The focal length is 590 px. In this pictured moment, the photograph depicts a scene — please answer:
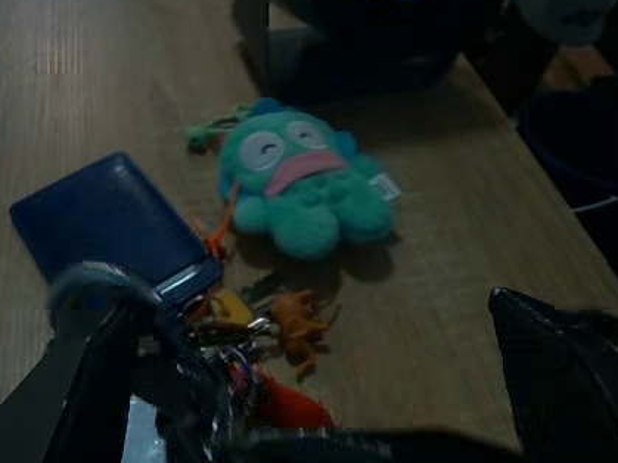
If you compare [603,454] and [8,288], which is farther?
[8,288]

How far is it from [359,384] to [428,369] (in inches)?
1.34

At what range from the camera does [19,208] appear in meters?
0.286

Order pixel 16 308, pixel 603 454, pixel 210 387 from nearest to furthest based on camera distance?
1. pixel 603 454
2. pixel 210 387
3. pixel 16 308

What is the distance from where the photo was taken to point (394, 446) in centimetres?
11.7

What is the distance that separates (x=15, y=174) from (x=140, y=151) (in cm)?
6.9

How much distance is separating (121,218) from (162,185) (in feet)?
0.132

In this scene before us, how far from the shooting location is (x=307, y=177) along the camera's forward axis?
288mm

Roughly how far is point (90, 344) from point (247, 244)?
8.73 inches

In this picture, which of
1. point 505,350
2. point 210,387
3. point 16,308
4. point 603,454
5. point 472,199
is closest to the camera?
point 603,454

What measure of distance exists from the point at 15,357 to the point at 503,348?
0.214 metres

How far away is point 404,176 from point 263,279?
0.382 ft

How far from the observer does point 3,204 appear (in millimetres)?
293

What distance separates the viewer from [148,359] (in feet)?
0.405

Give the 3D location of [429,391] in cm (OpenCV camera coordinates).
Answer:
(5.5, 7.3, 26.7)

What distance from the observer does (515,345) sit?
10.1 cm

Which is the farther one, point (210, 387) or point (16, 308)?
point (16, 308)

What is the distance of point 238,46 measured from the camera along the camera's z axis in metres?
0.414

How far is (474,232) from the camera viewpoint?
1.090 ft

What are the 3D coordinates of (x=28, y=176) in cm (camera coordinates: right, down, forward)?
(-15.0, -3.0, 30.7)

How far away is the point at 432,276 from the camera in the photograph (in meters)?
0.308

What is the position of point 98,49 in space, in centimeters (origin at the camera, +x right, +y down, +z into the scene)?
(-14.1, -12.3, 38.6)

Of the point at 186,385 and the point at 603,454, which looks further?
the point at 186,385
